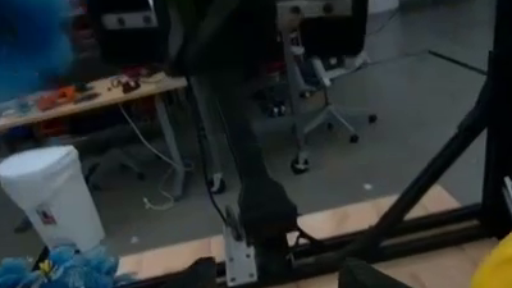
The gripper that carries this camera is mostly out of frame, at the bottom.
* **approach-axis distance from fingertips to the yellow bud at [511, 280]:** 7.3cm
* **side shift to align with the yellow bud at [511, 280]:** right 11.4cm
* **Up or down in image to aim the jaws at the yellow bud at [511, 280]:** down
